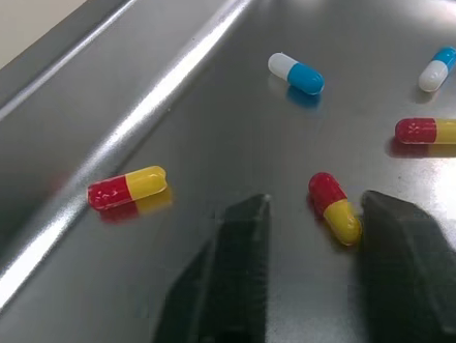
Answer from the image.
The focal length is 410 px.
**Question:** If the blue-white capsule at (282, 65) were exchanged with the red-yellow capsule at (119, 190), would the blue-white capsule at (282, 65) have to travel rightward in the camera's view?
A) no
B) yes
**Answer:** A)

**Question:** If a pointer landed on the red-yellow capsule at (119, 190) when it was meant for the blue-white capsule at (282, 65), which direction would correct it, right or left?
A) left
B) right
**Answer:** B)

